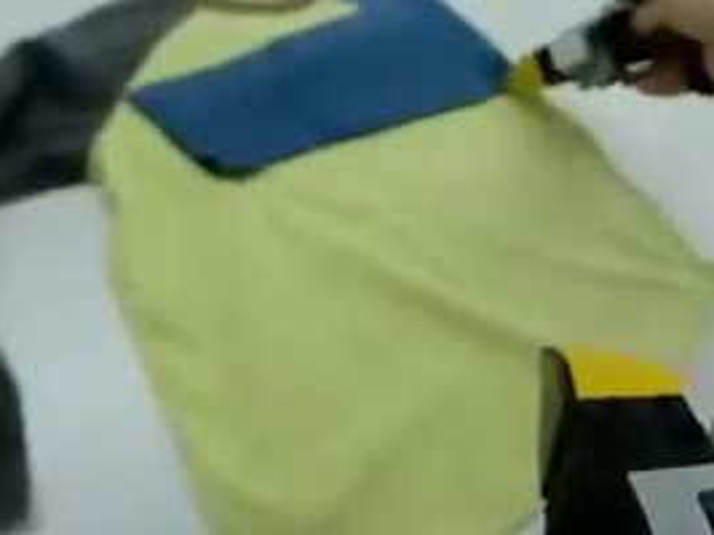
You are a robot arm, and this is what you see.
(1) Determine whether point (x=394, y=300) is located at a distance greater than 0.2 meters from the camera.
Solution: Yes.
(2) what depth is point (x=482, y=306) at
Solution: 0.294 meters.
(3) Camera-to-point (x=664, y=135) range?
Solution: 0.472 meters.
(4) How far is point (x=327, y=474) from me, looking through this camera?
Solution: 0.220 meters.
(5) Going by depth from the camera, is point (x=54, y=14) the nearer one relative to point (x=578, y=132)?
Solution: Yes.
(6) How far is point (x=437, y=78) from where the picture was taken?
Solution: 0.400 meters.
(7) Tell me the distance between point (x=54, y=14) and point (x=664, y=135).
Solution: 0.533 meters.
